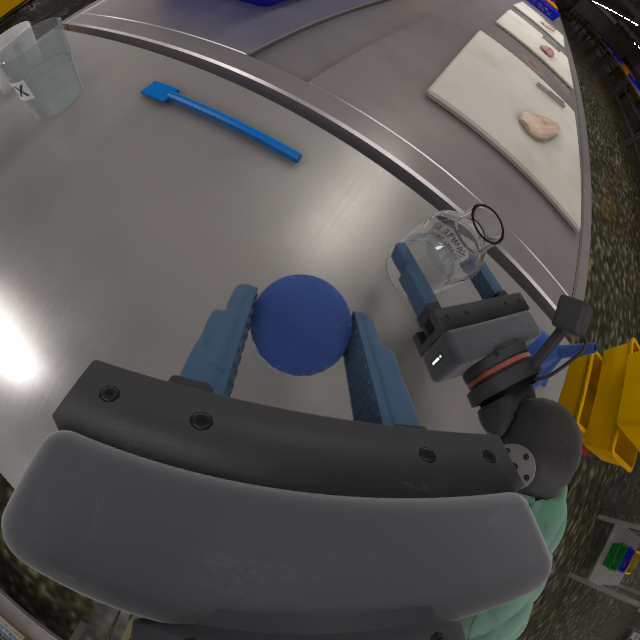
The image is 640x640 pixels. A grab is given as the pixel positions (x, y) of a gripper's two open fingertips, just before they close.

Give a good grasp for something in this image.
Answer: [[205, 124], [222, 110]]

